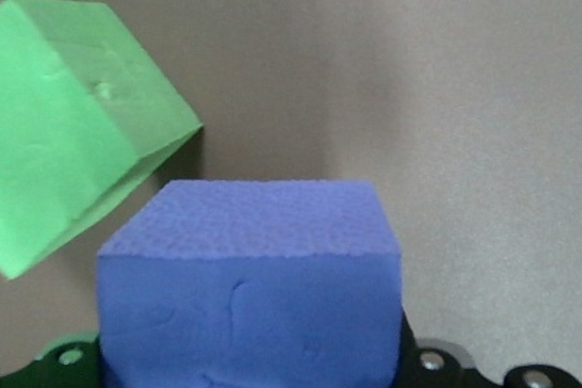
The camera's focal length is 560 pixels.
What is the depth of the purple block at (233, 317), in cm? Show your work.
Physical size ≈ 5.8 cm
Endpoints: (100, 317), (401, 317)
Apparent size = 401 − 100 = 301 px
Depth = focal length × physical size / apparent size = 560 × 5.8 / 301 = 10.8 cm
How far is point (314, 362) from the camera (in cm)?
10.9
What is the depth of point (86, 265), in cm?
23.0
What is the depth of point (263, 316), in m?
0.108
